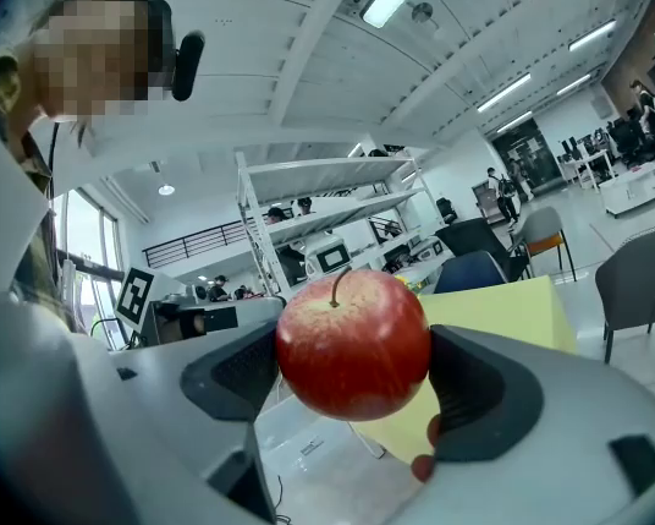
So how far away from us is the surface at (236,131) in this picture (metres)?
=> approx. 1.571 m
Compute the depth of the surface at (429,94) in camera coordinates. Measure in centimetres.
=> approx. 180.1 cm
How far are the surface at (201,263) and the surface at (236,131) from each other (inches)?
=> approx. 235.3 in
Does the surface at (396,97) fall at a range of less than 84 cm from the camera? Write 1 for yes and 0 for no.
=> 0
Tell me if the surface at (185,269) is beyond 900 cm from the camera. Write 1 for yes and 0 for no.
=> 0
